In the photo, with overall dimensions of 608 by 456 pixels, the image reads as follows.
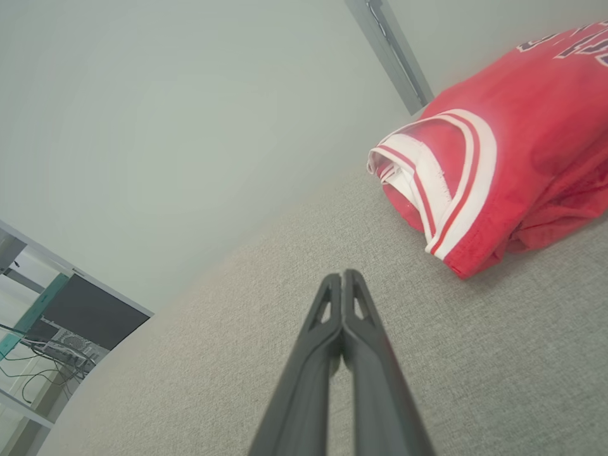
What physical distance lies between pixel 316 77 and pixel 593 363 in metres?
0.643

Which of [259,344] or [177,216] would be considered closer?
[259,344]

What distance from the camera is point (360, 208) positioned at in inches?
12.57

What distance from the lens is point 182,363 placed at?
1.214ft

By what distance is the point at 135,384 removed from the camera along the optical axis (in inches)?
16.92

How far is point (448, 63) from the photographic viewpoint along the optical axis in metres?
0.612

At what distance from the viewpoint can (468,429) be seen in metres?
0.141

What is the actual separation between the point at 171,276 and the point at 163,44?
56.9cm

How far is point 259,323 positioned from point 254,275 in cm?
8.4

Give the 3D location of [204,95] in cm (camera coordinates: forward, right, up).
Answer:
(65.6, -20.1, 26.9)

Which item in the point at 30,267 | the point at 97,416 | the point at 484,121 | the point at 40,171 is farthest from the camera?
the point at 30,267

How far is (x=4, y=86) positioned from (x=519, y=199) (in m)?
0.871

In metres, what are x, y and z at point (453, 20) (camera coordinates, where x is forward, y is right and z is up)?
(0.570, 0.289, 0.405)

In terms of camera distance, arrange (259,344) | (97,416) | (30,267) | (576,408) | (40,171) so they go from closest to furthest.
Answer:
(576,408) < (259,344) < (97,416) < (40,171) < (30,267)

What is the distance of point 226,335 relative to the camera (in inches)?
13.22

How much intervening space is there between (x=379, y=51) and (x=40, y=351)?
139.5 centimetres

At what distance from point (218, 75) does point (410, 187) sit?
56.7 centimetres

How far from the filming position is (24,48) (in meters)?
0.594

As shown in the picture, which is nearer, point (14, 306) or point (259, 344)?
point (259, 344)

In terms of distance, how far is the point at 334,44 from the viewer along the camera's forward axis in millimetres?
606

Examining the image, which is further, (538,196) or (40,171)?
(40,171)

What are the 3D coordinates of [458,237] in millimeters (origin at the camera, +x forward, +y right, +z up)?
(168, 87, -6)

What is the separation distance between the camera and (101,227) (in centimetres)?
80.2
